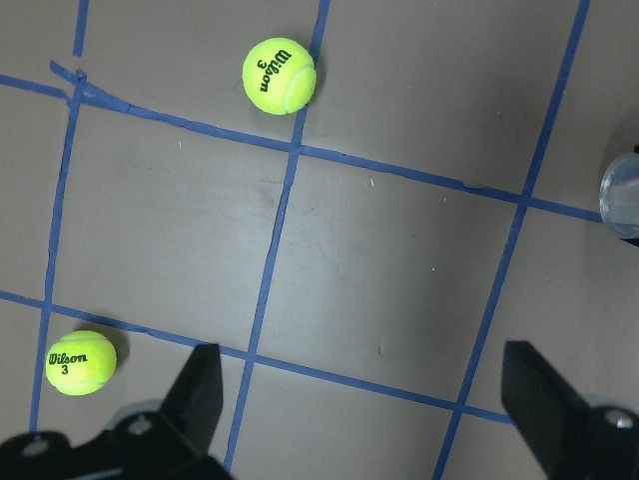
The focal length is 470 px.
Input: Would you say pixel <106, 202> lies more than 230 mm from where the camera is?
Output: Yes
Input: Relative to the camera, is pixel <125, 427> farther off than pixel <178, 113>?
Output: No
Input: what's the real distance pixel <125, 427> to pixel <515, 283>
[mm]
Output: 458 mm
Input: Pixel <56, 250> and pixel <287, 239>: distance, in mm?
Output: 257 mm
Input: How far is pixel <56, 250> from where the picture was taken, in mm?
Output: 512 mm
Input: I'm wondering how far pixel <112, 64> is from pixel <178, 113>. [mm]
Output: 81 mm
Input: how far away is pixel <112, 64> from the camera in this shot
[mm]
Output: 471 mm
